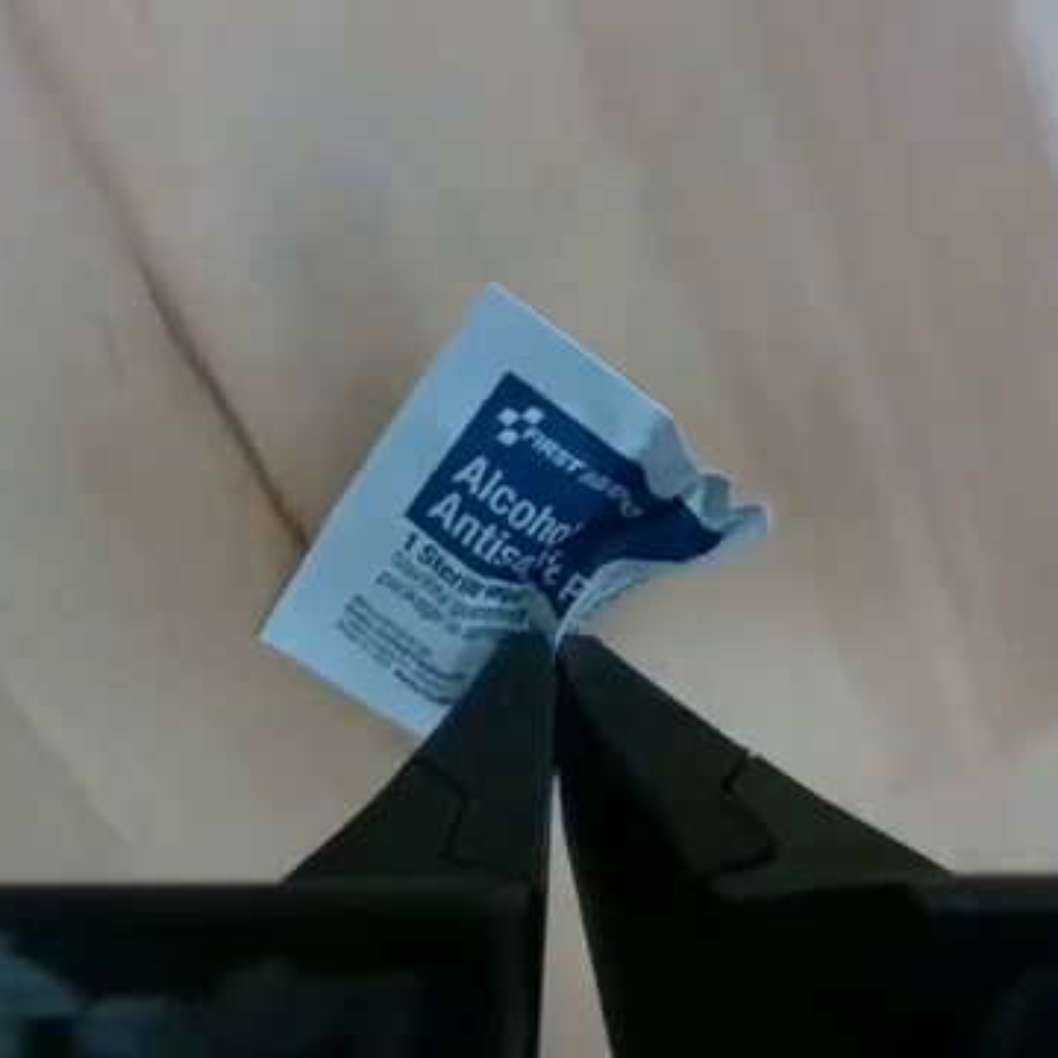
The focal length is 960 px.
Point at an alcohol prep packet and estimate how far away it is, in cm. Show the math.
Position in the image: (533, 495)
Edges: (399, 723), (638, 392)
Apparent size = √((638 - 399)² + (723 - 392)²) = 408 px
Actual size ≈ 4.7 cm
Distance from the camera = focal length · actual size / apparent size = 960 · 4.7 / 408 = 11.1 cm
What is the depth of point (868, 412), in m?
0.110
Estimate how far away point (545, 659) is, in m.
0.097
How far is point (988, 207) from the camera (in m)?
0.105
